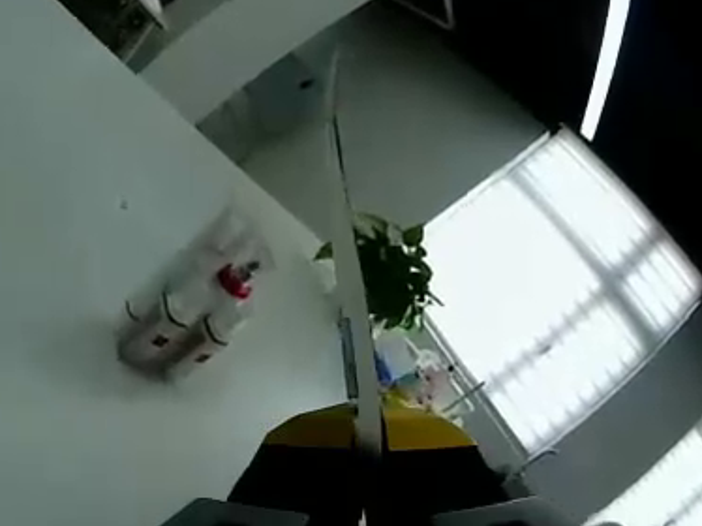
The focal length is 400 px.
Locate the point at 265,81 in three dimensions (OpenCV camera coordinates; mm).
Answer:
(-803, -1647, 3319)

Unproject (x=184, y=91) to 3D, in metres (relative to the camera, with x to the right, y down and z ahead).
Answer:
(-1.235, -1.225, 2.526)

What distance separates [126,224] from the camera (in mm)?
473

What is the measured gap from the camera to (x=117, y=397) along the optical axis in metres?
0.291

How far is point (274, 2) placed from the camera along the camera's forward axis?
228.0 centimetres

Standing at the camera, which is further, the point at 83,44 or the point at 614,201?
the point at 614,201

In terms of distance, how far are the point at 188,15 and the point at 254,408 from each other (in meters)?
2.715

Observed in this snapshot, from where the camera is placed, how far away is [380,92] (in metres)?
3.114

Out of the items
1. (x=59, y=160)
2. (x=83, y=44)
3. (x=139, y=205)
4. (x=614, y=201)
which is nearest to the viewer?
(x=59, y=160)

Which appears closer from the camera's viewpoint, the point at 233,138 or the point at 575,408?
the point at 575,408

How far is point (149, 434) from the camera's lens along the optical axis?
29.7 centimetres

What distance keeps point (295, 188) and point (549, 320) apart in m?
2.122

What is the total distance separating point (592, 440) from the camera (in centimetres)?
208.6

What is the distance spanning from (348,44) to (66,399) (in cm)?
378.2

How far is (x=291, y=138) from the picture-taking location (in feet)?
10.505

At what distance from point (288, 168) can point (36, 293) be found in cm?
299.4

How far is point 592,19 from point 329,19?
1939 millimetres

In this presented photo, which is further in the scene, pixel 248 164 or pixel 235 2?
pixel 248 164

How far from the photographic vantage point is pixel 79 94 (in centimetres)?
50.9

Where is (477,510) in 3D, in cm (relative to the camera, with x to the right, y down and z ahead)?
(2.2, 4.5, 5.9)

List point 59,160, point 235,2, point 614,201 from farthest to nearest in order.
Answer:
1. point 614,201
2. point 235,2
3. point 59,160

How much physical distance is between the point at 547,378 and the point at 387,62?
285.6cm

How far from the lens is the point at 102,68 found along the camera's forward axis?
651 mm
